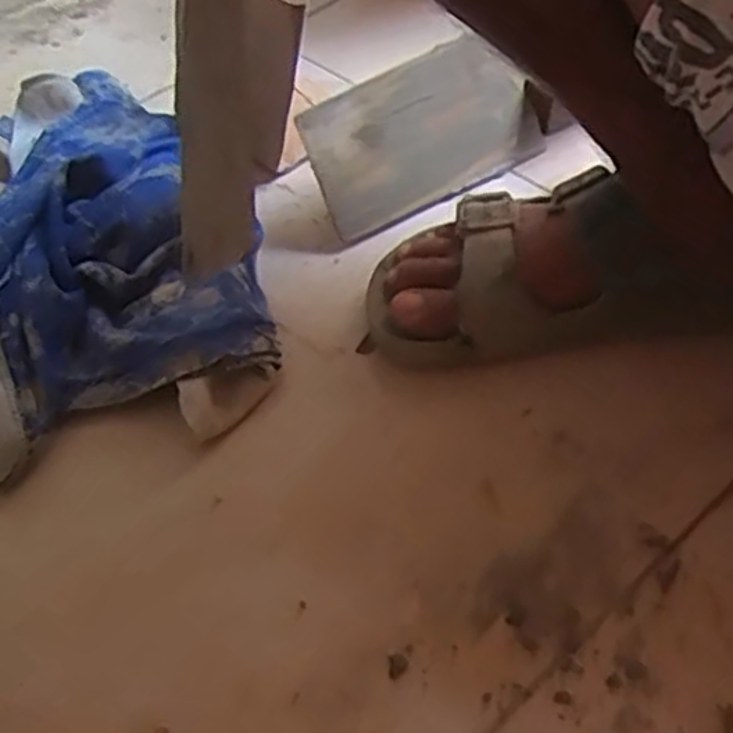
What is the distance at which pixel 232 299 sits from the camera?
474 mm

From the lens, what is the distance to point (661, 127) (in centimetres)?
43.1

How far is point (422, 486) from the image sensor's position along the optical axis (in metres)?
0.431

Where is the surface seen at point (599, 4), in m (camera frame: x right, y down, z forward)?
(0.094, -0.147, 0.371)

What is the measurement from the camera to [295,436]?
456 mm

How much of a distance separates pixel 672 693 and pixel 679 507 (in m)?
0.094

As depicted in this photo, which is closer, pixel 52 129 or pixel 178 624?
pixel 178 624

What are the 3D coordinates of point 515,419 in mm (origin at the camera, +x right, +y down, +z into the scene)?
(78, 29, 460)

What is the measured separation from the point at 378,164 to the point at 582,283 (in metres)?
0.158

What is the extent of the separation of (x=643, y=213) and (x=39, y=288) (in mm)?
319

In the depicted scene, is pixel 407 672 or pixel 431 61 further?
pixel 431 61

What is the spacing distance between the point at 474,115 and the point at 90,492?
1.114 ft

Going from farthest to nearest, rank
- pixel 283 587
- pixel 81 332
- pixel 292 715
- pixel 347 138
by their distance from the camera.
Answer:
pixel 347 138 > pixel 81 332 > pixel 283 587 > pixel 292 715

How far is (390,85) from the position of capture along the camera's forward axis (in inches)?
21.39

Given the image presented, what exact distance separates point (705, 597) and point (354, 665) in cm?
16.0

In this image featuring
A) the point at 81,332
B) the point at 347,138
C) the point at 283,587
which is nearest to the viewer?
the point at 283,587

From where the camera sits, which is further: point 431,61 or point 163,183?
point 431,61

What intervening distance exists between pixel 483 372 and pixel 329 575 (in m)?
0.143

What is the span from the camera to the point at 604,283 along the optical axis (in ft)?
1.510

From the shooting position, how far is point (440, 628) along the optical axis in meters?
0.385

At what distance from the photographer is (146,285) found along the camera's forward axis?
0.480 metres

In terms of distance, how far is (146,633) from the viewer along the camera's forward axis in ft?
1.272

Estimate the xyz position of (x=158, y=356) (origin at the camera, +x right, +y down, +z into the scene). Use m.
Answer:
(-0.109, -0.005, 0.449)
